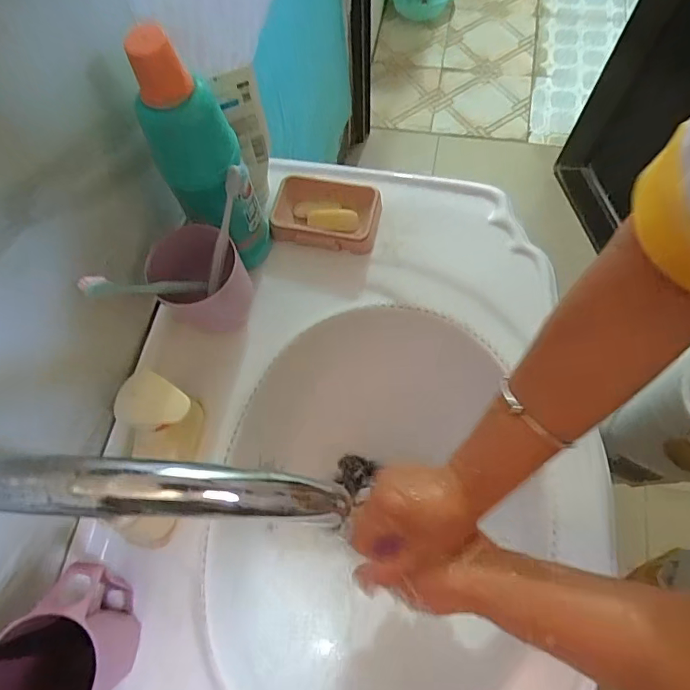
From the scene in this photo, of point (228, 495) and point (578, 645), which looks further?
point (578, 645)

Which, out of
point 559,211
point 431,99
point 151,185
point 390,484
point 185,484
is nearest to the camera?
point 185,484

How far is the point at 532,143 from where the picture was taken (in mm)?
1418

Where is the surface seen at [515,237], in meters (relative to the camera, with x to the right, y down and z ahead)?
(0.190, -0.120, 0.534)

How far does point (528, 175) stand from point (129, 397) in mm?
1349

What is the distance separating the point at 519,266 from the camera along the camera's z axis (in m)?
0.526

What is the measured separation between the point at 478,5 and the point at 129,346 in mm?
1723

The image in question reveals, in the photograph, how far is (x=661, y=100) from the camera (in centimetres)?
104.7

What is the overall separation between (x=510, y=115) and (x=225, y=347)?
1.344 metres

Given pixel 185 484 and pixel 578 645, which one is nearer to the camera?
pixel 185 484

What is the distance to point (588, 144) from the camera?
1192 millimetres

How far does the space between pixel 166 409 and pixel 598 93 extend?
119.0 cm

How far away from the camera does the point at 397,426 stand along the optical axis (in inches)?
25.64

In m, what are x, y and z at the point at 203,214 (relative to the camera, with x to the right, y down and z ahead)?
(-0.136, -0.125, 0.458)

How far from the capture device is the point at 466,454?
14.52 inches

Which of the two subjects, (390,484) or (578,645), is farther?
(390,484)

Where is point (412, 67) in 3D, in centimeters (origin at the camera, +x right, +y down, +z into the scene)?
(22.0, -90.5, 157.1)

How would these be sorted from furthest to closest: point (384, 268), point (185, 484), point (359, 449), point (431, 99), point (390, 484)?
1. point (431, 99)
2. point (359, 449)
3. point (384, 268)
4. point (390, 484)
5. point (185, 484)

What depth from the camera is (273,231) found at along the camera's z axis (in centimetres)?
54.2

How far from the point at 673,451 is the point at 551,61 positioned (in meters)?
1.403

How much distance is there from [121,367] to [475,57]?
5.255 ft

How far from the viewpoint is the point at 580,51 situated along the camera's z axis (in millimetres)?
1522

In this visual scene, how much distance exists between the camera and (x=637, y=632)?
28.8cm
